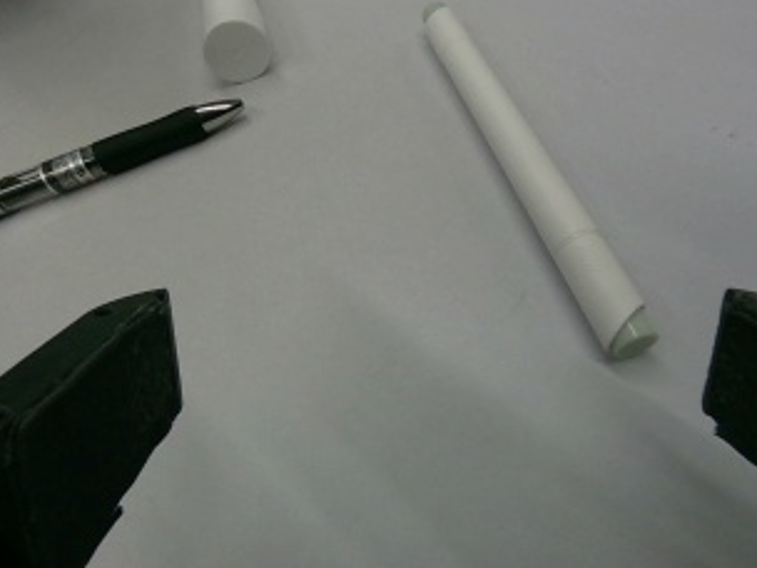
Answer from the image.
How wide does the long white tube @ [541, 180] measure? roughly 1.2 cm
